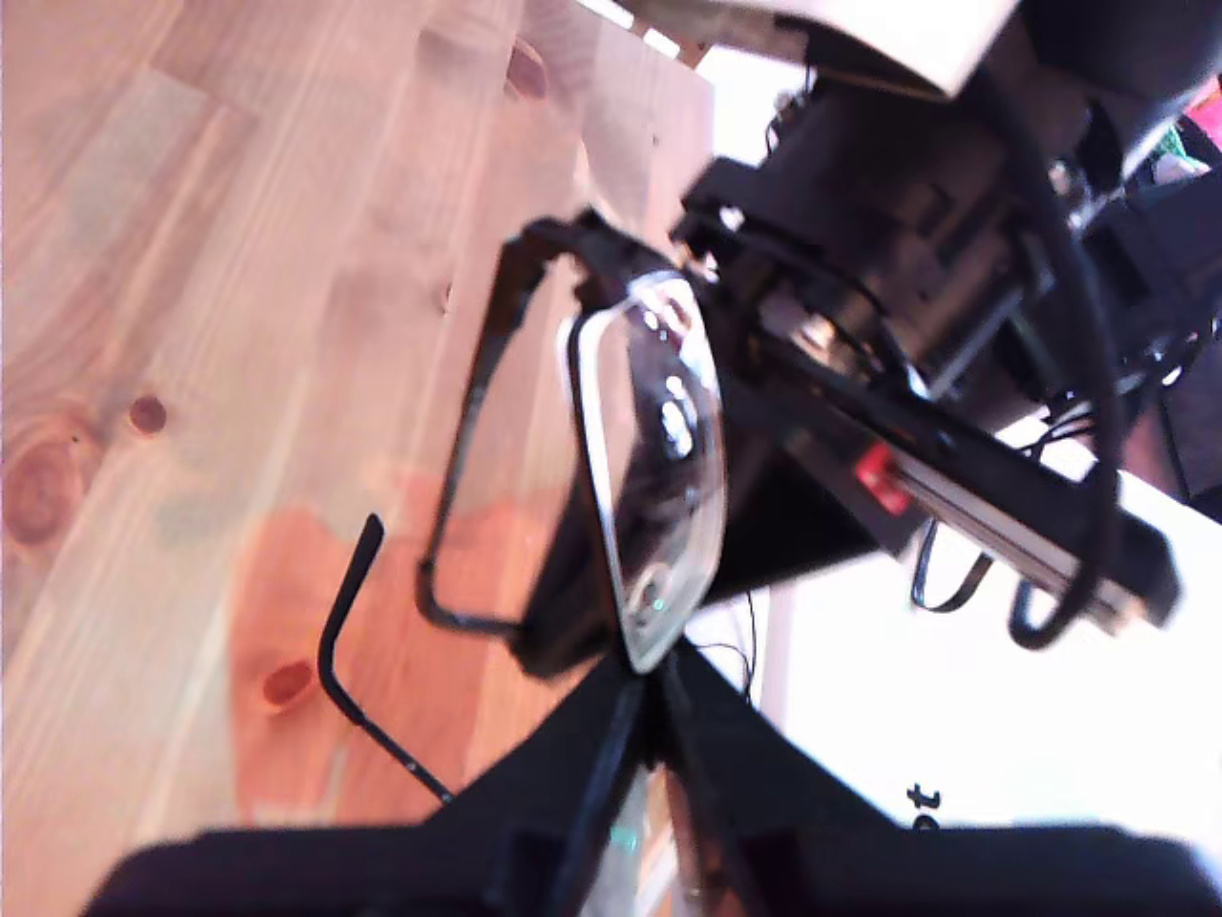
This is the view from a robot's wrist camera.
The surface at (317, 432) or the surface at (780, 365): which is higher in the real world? surface at (780, 365)
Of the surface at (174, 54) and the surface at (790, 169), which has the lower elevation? surface at (174, 54)
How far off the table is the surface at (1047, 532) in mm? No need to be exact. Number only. 218
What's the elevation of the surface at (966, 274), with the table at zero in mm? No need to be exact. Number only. 218
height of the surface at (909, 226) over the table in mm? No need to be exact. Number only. 220
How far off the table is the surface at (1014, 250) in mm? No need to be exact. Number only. 223
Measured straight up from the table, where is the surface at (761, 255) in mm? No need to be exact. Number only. 196
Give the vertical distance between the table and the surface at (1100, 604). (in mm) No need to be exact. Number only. 218
